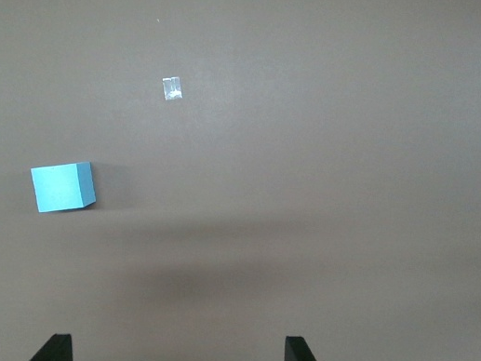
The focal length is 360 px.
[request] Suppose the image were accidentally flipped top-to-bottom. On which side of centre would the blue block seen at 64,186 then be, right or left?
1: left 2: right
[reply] 1: left
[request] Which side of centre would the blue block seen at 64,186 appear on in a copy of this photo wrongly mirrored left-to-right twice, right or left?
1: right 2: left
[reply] 2: left
